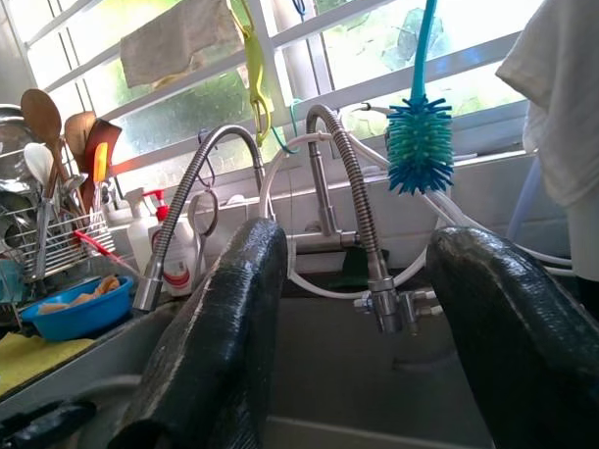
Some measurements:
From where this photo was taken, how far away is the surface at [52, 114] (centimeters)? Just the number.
67.5
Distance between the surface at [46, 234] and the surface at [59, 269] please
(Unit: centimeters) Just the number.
6.8
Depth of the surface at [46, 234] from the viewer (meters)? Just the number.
0.717
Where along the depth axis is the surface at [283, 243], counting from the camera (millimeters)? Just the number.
96
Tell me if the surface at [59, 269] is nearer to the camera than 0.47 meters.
No.
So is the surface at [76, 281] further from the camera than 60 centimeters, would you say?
Yes.
